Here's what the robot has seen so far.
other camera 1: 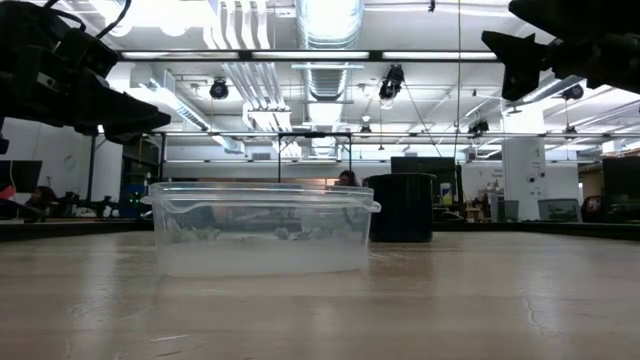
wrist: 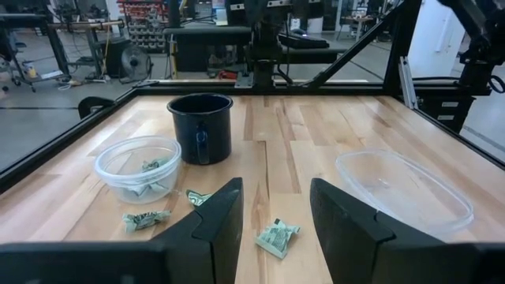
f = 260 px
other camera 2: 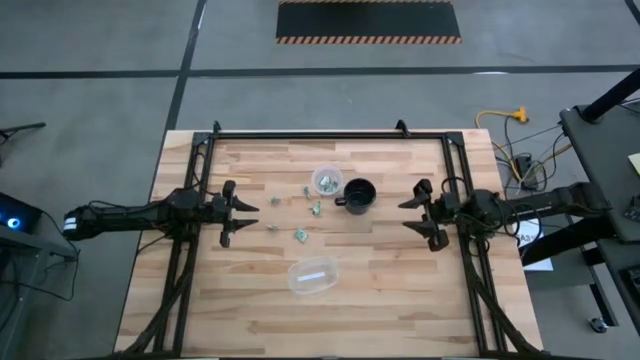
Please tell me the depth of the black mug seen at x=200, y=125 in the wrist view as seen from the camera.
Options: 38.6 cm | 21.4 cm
38.6 cm
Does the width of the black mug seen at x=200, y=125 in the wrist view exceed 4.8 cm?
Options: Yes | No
Yes
